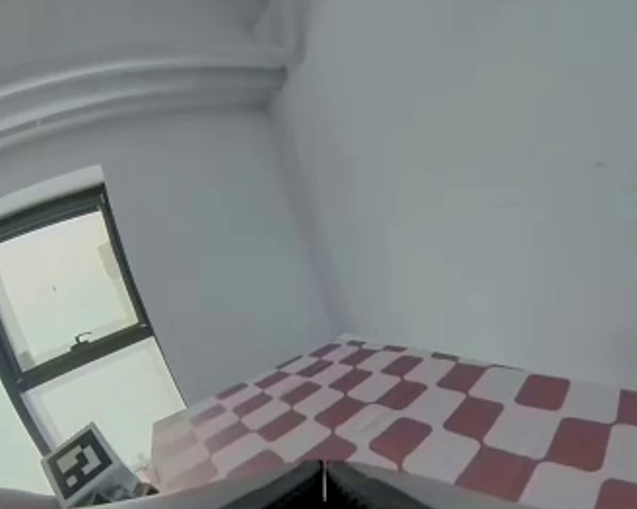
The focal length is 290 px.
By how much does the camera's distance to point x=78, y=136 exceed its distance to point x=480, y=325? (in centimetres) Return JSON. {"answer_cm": 23}
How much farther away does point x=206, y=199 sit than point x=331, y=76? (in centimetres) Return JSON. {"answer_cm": 25}
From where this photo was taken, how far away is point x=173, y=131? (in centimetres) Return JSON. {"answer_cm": 154}
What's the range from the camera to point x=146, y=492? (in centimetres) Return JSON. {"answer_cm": 20}
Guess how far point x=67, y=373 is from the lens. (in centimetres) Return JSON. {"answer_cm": 131}
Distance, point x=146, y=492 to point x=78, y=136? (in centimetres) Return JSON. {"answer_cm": 173}
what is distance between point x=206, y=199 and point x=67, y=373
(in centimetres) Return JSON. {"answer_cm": 132}
